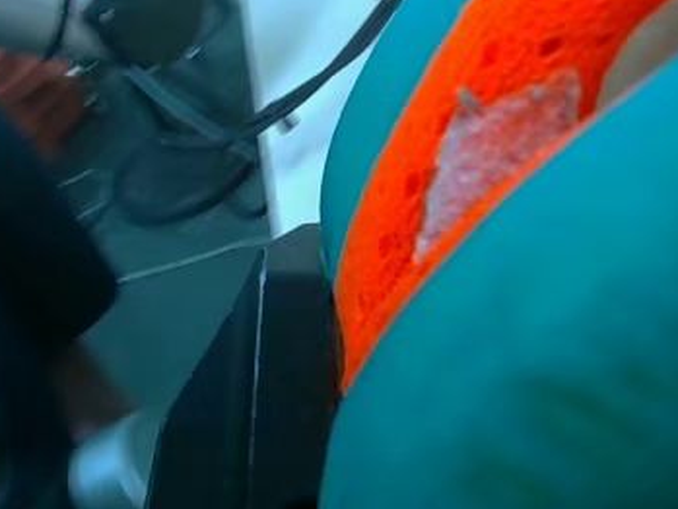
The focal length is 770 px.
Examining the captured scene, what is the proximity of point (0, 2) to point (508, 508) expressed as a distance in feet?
1.154

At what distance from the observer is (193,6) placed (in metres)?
0.374

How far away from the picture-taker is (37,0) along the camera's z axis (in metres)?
0.341

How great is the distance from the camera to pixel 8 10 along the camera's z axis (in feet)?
1.105

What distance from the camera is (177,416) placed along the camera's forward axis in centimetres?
6.7

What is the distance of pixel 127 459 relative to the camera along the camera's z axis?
1.509 ft

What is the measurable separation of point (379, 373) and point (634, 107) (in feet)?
0.086

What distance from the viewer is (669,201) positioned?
45 mm

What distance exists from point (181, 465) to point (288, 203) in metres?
0.338

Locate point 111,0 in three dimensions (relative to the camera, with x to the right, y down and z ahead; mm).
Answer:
(-108, -121, 353)

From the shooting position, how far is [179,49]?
1.253 ft

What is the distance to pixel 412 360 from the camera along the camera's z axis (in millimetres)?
56

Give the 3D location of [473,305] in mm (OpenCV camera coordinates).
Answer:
(9, 3, 53)

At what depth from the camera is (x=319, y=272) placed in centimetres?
7.8

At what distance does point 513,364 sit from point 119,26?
1.156 ft

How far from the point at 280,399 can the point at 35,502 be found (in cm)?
46.3

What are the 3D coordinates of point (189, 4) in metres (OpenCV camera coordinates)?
(-0.075, -0.125, 0.372)
